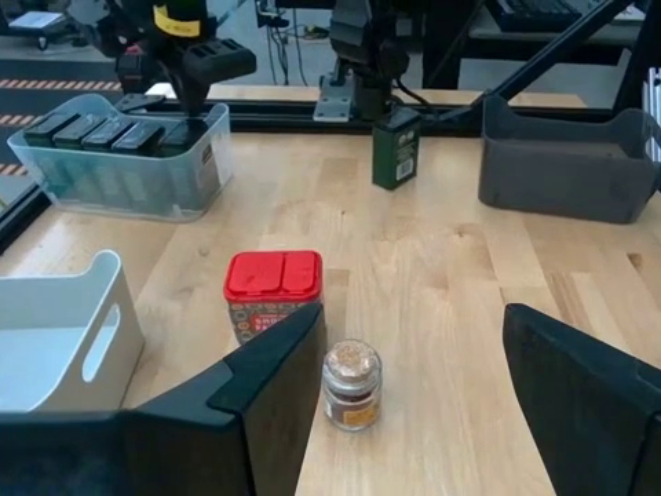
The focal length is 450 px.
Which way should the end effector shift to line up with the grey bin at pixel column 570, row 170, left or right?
right

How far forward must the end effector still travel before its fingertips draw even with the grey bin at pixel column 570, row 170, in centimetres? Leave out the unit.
37

